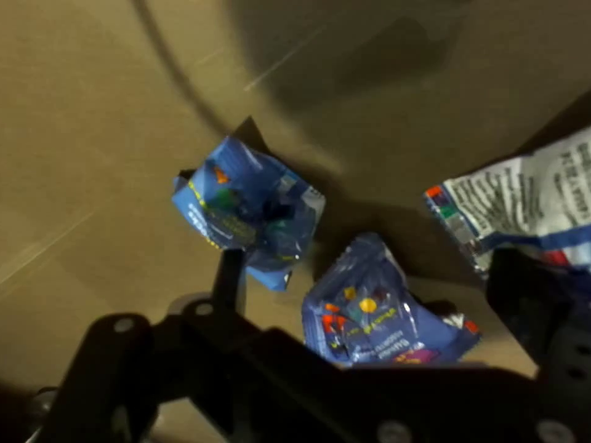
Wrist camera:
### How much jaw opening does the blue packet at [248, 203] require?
0.051 metres

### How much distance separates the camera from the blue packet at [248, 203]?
0.171 metres

